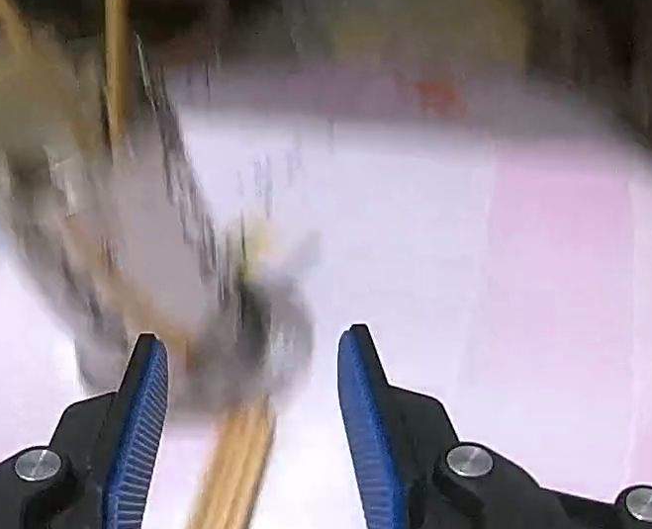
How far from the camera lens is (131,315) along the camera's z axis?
0.867 feet

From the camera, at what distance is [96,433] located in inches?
3.51

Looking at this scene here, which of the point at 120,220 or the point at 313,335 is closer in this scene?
the point at 120,220

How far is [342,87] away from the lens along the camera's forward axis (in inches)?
19.08

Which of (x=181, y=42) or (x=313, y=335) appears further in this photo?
(x=181, y=42)

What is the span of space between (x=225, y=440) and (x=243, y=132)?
0.254 metres

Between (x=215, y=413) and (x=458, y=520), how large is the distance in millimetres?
263

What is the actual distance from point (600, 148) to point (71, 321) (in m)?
0.369

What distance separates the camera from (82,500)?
76mm

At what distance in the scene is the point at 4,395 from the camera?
34.4cm

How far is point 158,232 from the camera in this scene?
247 mm

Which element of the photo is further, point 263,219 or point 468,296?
point 263,219

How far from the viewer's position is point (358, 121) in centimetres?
45.9

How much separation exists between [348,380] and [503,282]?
0.849ft

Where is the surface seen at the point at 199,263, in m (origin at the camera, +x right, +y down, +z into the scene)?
(-0.059, 0.000, 0.279)

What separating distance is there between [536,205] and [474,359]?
4.85 inches

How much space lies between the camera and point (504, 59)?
1.636 feet

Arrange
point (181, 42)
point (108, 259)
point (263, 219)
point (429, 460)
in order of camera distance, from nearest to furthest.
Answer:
1. point (429, 460)
2. point (108, 259)
3. point (263, 219)
4. point (181, 42)

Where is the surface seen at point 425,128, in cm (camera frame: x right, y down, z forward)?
(7.7, -10.1, 44.6)

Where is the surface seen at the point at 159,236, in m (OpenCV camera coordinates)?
(-0.070, -0.011, 0.249)

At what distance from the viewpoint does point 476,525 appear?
0.076 metres

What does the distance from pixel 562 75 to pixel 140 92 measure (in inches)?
17.33

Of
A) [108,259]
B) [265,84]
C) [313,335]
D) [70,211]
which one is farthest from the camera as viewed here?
[265,84]
